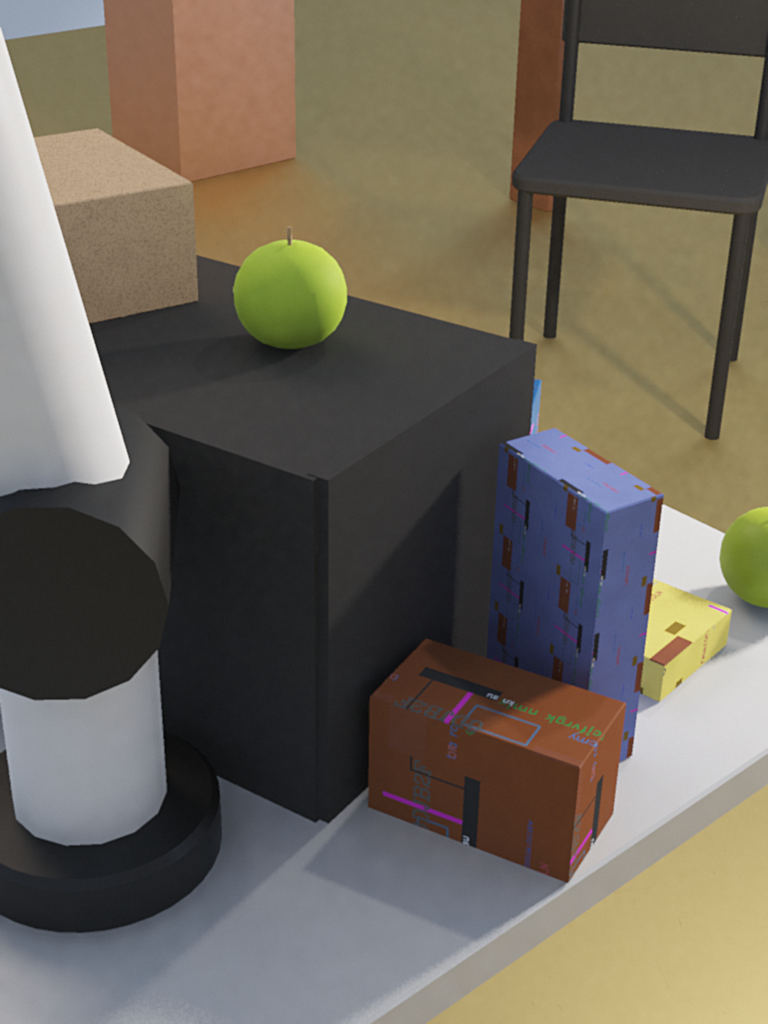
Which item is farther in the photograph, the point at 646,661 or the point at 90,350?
the point at 646,661

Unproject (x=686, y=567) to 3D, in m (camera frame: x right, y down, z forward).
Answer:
(0.211, 0.039, 1.061)

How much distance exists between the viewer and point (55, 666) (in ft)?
2.232

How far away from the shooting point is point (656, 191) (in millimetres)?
2632

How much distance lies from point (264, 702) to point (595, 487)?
0.682 ft

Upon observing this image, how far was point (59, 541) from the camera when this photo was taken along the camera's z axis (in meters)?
0.649

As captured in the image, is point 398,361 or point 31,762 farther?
point 398,361

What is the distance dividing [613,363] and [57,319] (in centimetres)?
256.9

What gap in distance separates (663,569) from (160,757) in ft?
1.408

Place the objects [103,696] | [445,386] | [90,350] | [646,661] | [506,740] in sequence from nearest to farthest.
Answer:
[90,350] < [103,696] < [506,740] < [445,386] < [646,661]

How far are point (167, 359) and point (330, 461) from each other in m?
0.152

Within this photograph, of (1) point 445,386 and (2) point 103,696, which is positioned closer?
(2) point 103,696

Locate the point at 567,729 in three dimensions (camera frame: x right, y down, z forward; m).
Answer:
(0.093, 0.110, 0.774)

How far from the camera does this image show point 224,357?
84.4 cm

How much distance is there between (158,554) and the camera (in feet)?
2.196

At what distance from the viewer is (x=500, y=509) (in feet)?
2.808

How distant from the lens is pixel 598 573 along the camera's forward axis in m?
0.792

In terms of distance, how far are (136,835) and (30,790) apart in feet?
0.189

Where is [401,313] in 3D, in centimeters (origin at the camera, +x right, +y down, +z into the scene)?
(1.0, -11.8, 90.5)

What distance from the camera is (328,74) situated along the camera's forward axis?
17.193ft

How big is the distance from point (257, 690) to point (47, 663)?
6.03 inches

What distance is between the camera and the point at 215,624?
0.803 meters

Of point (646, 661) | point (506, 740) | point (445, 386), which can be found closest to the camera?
point (506, 740)
